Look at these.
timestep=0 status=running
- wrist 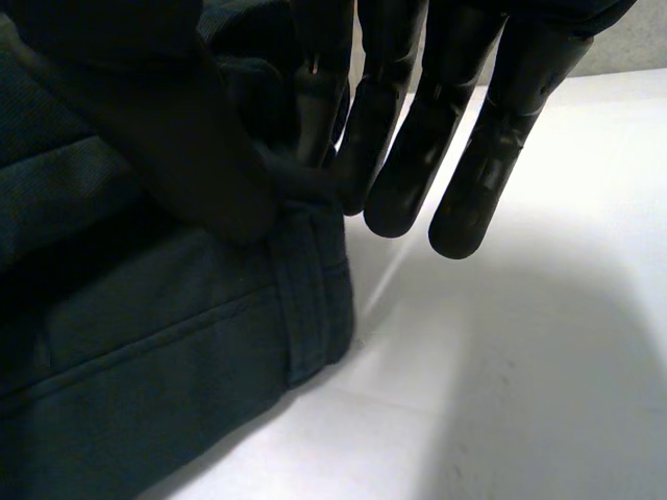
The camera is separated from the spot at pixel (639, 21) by 46.3 cm.
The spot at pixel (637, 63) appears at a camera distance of 48.3 cm.
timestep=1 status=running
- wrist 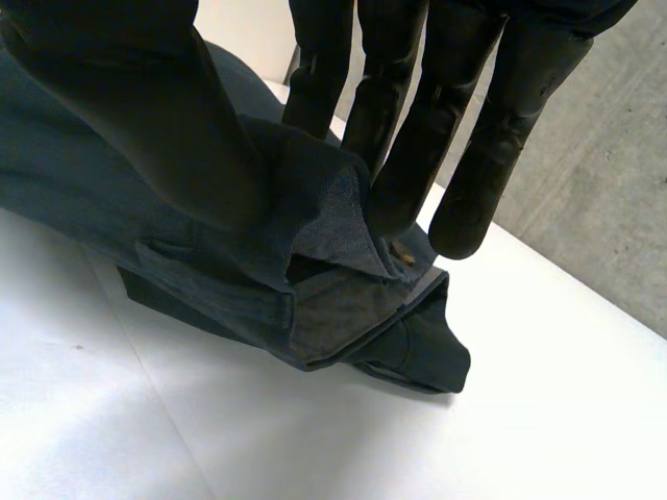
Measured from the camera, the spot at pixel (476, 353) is 28.6 cm away.
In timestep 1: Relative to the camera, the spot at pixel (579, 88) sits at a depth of 52.1 cm.
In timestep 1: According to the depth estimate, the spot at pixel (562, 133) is 53.9 cm from the camera.
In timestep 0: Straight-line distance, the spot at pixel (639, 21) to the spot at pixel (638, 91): 10.7 cm.
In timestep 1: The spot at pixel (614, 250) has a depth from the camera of 51.3 cm.
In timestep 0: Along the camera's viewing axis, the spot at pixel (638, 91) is 42.3 cm out.
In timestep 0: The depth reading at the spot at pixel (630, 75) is 46.3 cm.
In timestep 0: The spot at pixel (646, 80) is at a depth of 44.2 cm.
